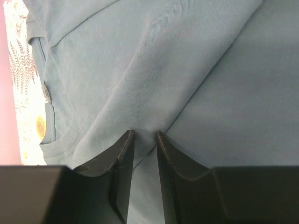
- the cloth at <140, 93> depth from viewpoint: 0.144 metres
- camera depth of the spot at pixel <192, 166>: 0.079 metres
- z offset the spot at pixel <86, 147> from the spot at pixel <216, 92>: 0.072 metres
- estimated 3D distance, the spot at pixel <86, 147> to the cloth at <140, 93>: 0.090 metres
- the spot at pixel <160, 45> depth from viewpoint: 0.130 metres
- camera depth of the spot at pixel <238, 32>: 0.103 metres
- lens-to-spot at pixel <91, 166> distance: 0.078 metres
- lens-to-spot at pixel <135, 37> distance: 0.150 metres
